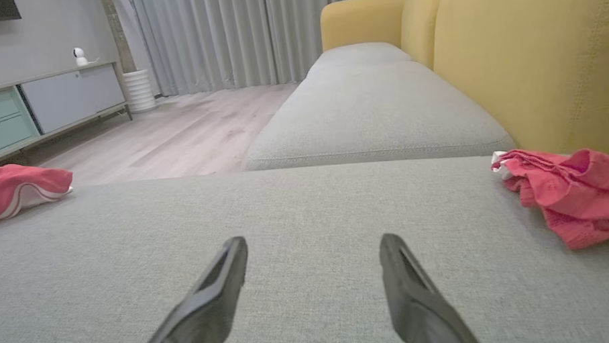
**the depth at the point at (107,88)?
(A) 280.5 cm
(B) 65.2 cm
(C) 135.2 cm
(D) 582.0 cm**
(A) 280.5 cm

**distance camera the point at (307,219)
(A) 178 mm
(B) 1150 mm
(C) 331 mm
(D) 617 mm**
(C) 331 mm

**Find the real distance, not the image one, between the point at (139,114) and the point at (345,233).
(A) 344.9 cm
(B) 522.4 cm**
(A) 344.9 cm

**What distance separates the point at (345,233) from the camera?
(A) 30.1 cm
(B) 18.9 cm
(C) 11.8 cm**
(A) 30.1 cm

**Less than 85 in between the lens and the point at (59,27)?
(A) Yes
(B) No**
(B) No

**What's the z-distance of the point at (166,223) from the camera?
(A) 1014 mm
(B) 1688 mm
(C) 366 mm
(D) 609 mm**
(C) 366 mm

